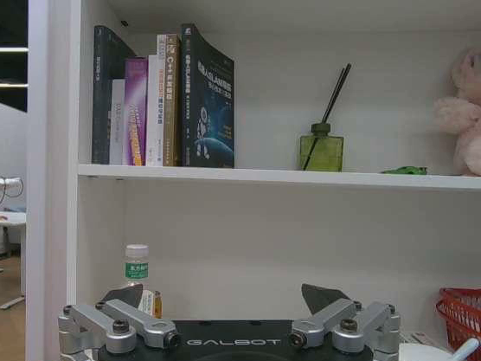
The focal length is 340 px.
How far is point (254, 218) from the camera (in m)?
0.790
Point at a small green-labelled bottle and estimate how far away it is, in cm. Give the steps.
Pixel: (326, 157)
Endpoints: (299, 147), (343, 147)
Apparent span = 343 - 299 = 44 px
True span ≈ 9.0 cm
Distance from the camera = focal length · true span / apparent span = 340 · 9.0 / 44 = 69.5 cm
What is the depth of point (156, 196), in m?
0.815
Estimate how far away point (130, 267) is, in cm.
57.5
